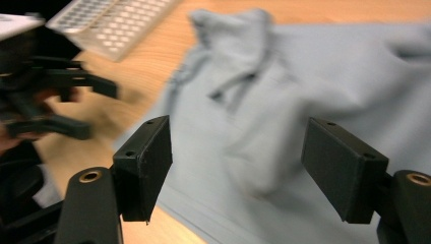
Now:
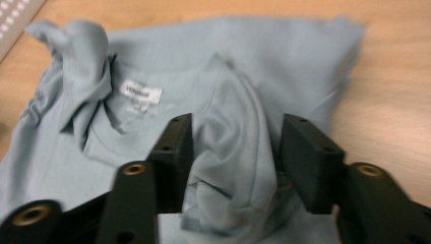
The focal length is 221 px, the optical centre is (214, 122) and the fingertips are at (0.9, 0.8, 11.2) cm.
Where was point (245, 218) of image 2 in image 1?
out of view
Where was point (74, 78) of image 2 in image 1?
[236, 55]
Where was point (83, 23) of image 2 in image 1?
[261, 11]
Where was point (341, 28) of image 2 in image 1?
out of view
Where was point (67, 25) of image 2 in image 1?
[240, 11]
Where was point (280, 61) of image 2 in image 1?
out of view
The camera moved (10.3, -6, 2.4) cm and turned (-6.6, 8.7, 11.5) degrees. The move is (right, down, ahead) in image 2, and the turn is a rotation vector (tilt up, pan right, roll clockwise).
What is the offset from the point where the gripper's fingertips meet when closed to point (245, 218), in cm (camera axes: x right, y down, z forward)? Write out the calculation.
Match in image 1: out of view, so can't triangulate
Estimated depth ~ 9.8 cm
Right of the camera = (x - centre x) * depth / focal length = (245 - 214) * 9.8 / 221 = 1.4 cm
Down from the camera = (y - centre y) * depth / focal length = (218 - 122) * 9.8 / 221 = 4.3 cm
From the fingertips = (right, down, depth) - fingertips = (1.4, 4.3, 9.8) - (0.9, 0.8, 11.2) = (0.5, 3.5, -1.4) cm
Would the fingertips close on that exact spot? no
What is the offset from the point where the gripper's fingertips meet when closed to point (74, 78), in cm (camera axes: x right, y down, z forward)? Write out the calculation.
Match in image 1: (236, 55)
Lens distortion: small
Corrected for the turn = (236, 55) rotated by (6.6, -8.7, -11.5) degrees = (186, 26)
Shift in x = 186 - 74 = 112 px
Pixels from centre = 186 - 214 = -28 px
Depth = (focal length * move right - pixels from centre * move ahead) / shift = (221 * 10.3 - (-28) * 2.4) / 112 = (2276.3 - (-67.2)) / 112 = 2343.5 / 112 = 20.9 cm
Right of the camera = (x - centre x) * depth / focal length = (74 - 214) * 20.9 / 221 = -13.2 cm
Down from the camera = (y - centre y) * depth / focal length = (78 - 122) * 20.9 / 221 = -4.2 cm
From the fingertips = (right, down, depth) - fingertips = (-13.2, -4.2, 20.9) - (0.9, 0.8, 11.2) = (-14.1, -5.0, 9.7) cm
Would the fingertips close on that exact spot? no
